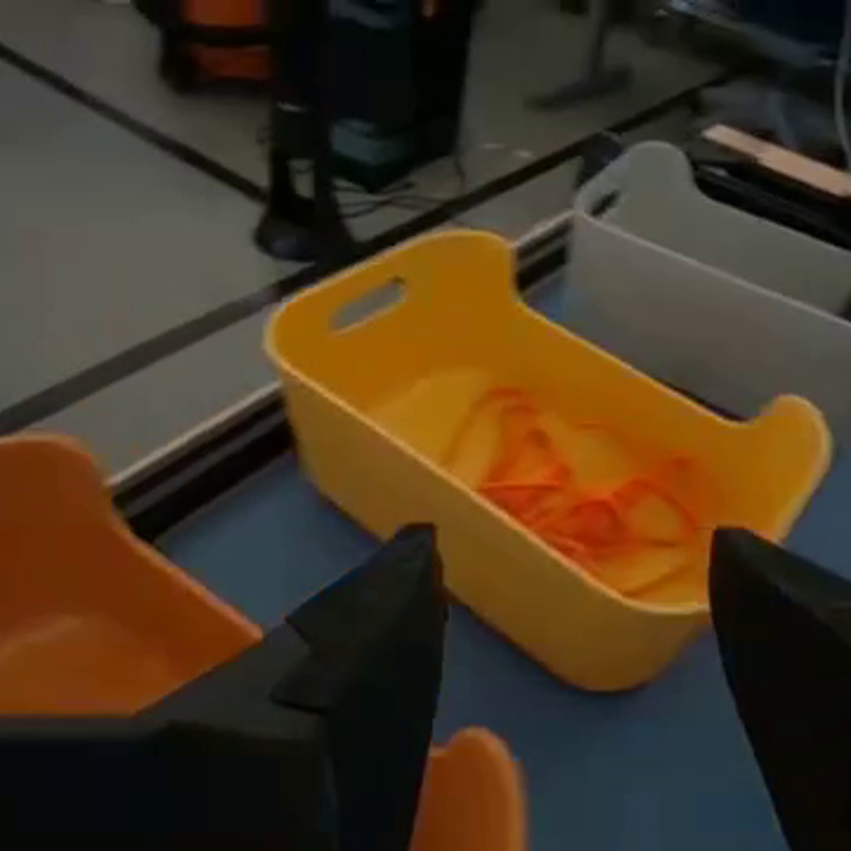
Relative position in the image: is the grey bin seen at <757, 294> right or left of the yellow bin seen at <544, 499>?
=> right
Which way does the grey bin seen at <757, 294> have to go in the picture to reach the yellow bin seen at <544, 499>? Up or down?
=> down
